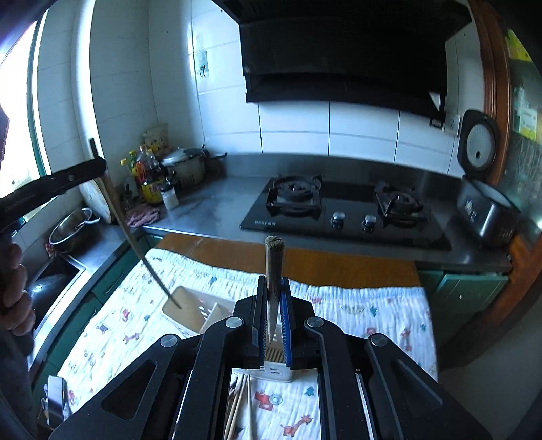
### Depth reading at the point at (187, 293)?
Roughly 29.6 cm.

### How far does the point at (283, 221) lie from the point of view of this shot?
Roughly 69.7 cm.

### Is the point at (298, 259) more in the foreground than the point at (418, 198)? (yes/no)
Yes.

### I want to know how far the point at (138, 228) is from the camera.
Roughly 73.0 cm.

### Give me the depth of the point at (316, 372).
Roughly 28.9 cm.

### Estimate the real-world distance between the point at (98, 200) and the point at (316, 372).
Roughly 97.6 cm.

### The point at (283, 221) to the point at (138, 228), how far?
Roughly 58.3 cm.

